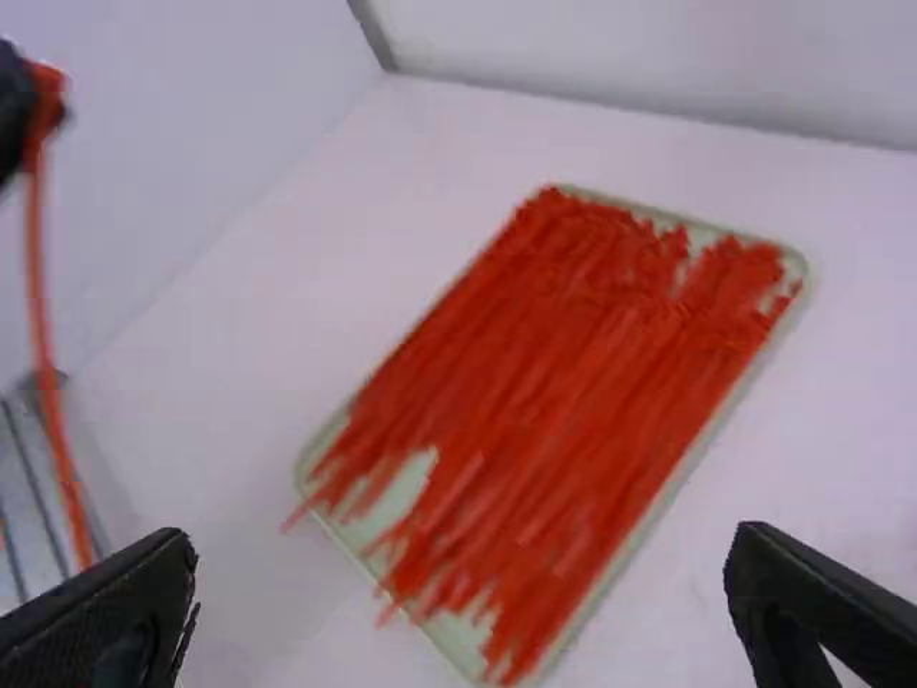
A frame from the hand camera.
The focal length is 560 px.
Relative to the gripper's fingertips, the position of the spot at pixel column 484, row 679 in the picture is lower.
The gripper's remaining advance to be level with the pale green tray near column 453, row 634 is 17.4cm.
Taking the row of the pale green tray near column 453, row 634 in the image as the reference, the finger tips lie above it.
